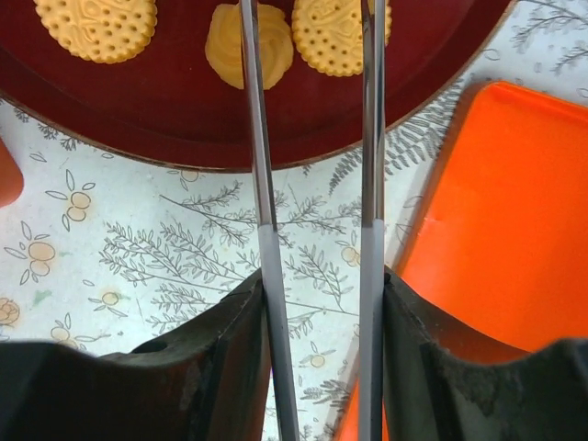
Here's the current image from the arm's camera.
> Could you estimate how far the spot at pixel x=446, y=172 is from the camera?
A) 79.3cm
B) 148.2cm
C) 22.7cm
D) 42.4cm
C)
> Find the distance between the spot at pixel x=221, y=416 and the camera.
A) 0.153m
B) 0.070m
B)
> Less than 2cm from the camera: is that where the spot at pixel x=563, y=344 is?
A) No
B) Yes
A)
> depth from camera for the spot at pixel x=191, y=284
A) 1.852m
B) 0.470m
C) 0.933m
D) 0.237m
D)
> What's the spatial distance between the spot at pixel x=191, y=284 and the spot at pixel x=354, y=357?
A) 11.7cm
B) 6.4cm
A)
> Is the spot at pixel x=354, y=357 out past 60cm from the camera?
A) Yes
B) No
B)
